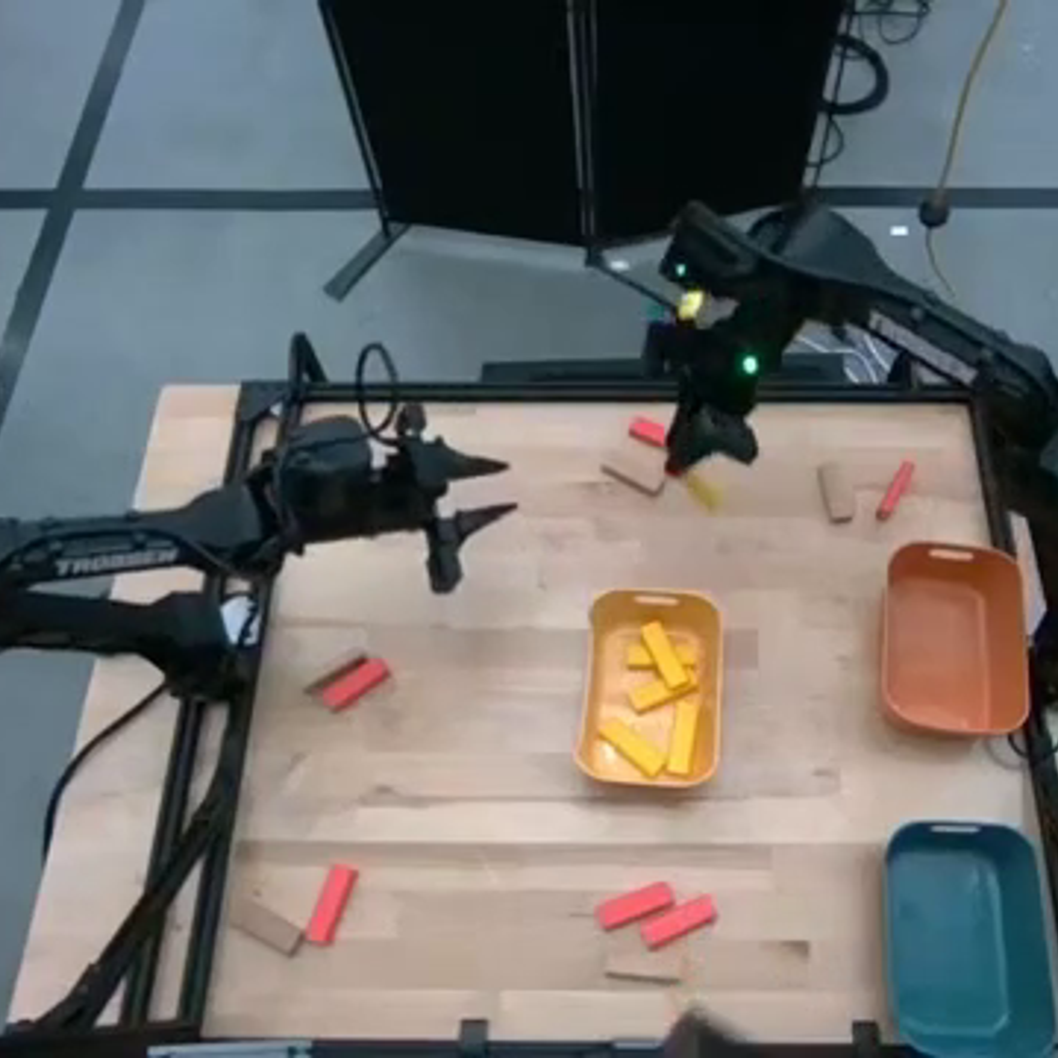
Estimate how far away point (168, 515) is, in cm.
77.7
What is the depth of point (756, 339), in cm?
78.9
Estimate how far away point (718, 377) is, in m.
0.813
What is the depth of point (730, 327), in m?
0.802
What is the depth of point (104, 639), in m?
0.832
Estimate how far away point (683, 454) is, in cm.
86.2
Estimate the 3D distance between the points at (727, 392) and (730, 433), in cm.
6.3
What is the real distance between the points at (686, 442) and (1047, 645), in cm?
41.1
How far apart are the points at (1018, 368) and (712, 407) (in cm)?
23.6
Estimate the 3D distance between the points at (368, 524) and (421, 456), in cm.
8.8
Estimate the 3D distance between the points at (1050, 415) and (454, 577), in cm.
52.5
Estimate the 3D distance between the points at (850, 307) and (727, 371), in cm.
12.9
